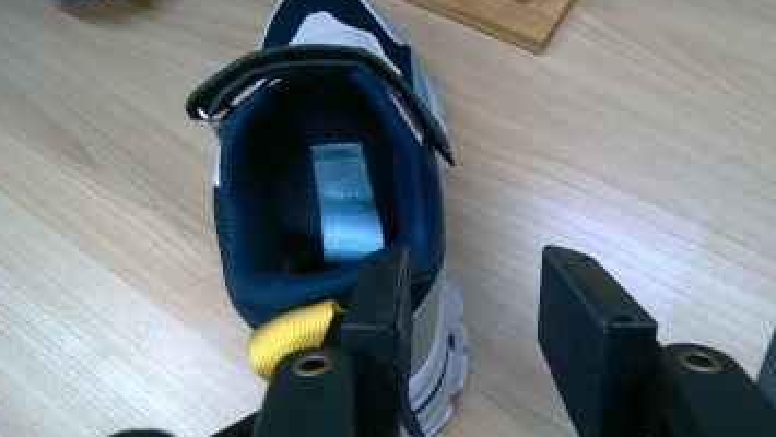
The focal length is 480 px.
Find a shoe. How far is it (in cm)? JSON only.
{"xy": [335, 160], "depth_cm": 18.3}
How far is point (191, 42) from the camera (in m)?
0.289
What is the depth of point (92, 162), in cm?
25.9
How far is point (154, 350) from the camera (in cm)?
21.8
